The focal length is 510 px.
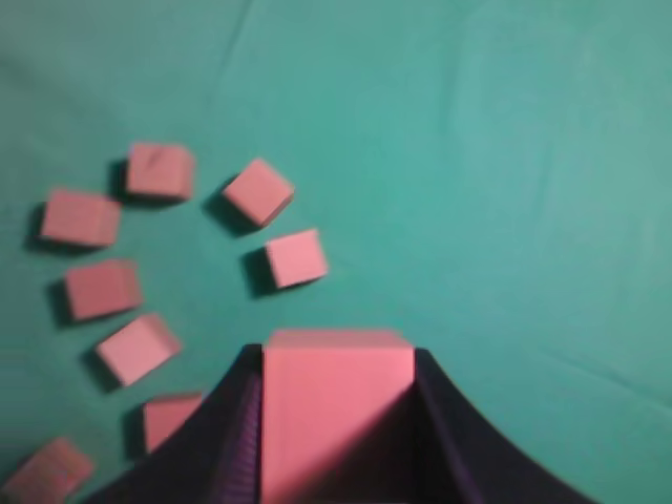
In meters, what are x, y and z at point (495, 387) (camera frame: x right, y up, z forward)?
(0.105, -0.104, 0.346)

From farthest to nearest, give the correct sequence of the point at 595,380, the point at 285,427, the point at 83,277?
the point at 595,380 → the point at 83,277 → the point at 285,427

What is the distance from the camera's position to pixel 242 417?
0.278ft

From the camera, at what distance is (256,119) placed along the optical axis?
1.159ft

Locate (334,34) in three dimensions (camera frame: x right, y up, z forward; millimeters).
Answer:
(-3, 140, 365)

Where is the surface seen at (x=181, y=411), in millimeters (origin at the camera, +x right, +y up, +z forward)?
(-94, -107, 311)

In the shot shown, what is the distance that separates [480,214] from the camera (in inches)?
14.13

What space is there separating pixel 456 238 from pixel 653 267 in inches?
5.53

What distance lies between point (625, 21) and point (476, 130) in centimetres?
14.4

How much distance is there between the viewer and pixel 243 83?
0.36m

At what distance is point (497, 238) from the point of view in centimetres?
35.8

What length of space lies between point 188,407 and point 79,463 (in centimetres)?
7.6

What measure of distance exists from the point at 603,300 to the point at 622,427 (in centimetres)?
8.5

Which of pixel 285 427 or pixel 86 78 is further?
pixel 86 78

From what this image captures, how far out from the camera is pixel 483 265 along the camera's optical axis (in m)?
0.35

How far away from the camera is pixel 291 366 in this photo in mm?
100

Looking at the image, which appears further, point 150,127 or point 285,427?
point 150,127

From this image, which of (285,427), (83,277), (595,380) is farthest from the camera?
(595,380)

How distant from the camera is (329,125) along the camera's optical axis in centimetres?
35.7

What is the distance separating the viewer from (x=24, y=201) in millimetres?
333

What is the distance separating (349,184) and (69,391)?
0.22 metres

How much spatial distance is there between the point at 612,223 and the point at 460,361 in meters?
0.15
